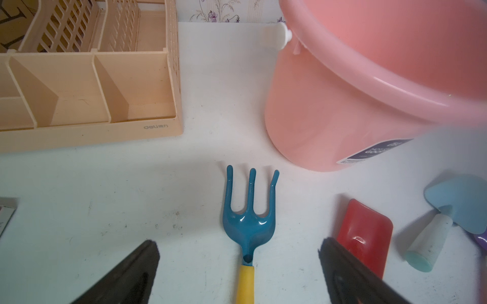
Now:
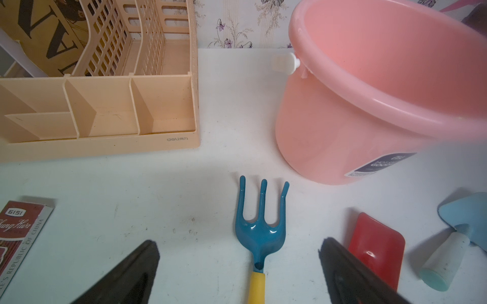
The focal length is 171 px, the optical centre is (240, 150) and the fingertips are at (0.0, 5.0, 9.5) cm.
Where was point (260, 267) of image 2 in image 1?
[249, 260]
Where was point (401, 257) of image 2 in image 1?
[389, 241]
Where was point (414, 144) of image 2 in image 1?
[411, 129]
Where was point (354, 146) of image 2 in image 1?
[349, 132]
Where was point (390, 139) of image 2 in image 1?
[388, 124]
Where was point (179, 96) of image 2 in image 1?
[156, 78]
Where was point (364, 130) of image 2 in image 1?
[361, 114]
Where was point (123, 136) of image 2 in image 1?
[91, 125]
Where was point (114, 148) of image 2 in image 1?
[82, 139]
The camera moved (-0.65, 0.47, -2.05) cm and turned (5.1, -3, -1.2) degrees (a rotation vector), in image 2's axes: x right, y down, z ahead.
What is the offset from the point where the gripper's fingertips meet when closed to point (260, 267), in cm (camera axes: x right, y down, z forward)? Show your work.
In image 1: (249, 260)
Lens distortion: small
Without the rotation = (249, 260) rotated by (-5.1, 3, 1.2) degrees = (256, 284)
Disparity in y = 284 - 267 = 17 px
Pixels from centre = 284 - 150 = 134 px
Depth = (focal length * move down - pixels from centre * move ahead) / disparity = (171 * 0.47 - 134 * (-2.05)) / 17 = (80.37 - (-274.7)) / 17 = 355.07 / 17 = 20.9 cm
Right of the camera ~ 2.5 cm
Down from the camera ~ 13.5 cm
Offset = (right, down, depth) - fingertips = (2.5, 13.5, 20.9) - (0.0, 5.0, 9.5) = (2.5, 8.5, 11.4) cm
Between the fingers? no
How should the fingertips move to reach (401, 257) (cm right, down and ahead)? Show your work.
In image 1: (389, 241)
Lens distortion: small
Without the rotation = (389, 241) rotated by (-5.1, 3, 1.2) degrees = (412, 271)
Disparity in y = 271 - 257 = 14 px
Pixels from centre = 271 - 150 = 121 px
Depth = (focal length * move down - pixels from centre * move ahead) / disparity = (171 * 0.47 - 121 * (-2.05)) / 14 = (80.37 - (-248.05)) / 14 = 328.42 / 14 = 23.5 cm
Right of the camera ~ 22.3 cm
Down from the camera ~ 14.0 cm
Offset = (right, down, depth) - fingertips = (22.3, 14.0, 23.5) - (0.0, 5.0, 9.5) = (22.3, 9.0, 14.0) cm
Between the fingers? no
